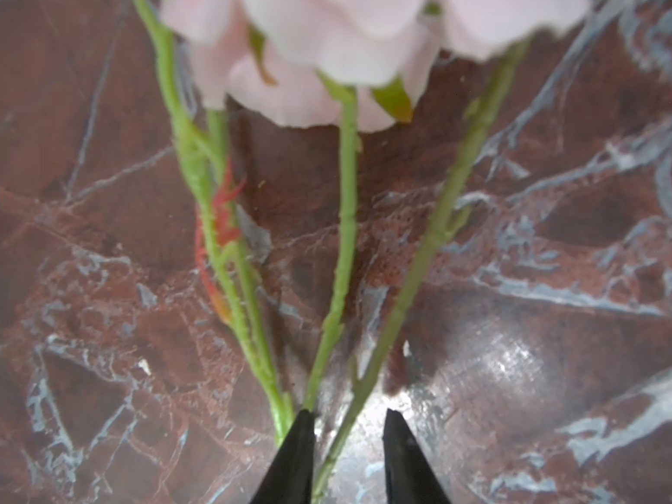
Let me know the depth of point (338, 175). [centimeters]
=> 8.8 cm.
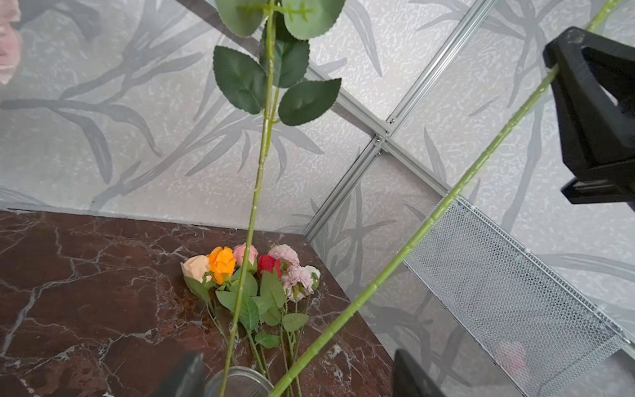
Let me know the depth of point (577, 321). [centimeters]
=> 59.0 cm.
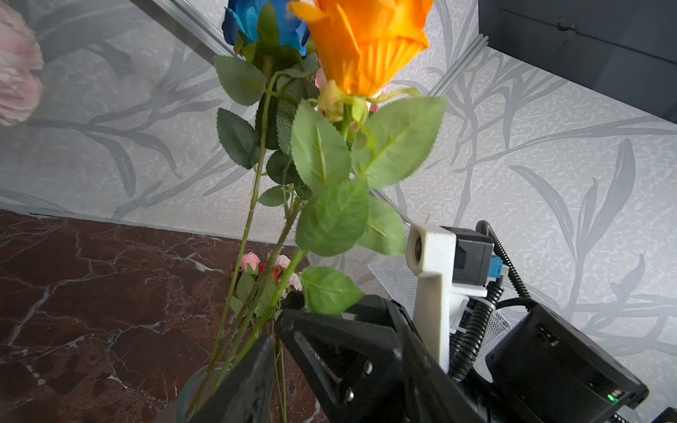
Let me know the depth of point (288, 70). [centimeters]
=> 16.7 cm.
